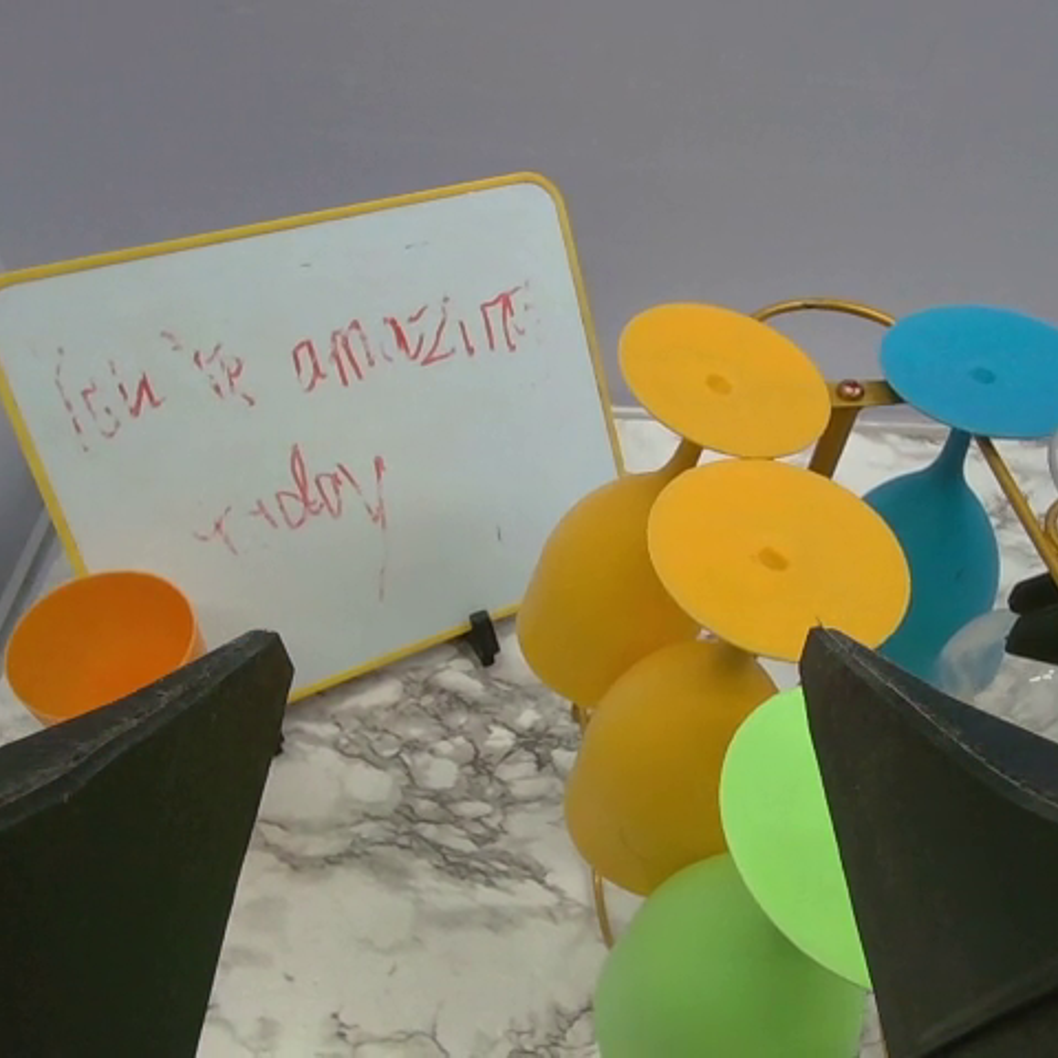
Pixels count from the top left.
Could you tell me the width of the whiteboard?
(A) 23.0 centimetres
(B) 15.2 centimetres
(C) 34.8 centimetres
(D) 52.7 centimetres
(C)
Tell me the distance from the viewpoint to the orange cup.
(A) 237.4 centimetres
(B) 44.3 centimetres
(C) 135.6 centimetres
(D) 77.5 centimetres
(B)
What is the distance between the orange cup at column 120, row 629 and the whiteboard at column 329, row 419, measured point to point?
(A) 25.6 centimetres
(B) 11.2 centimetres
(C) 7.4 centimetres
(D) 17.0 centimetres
(D)
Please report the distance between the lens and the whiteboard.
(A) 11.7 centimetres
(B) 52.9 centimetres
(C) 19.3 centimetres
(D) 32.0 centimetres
(B)
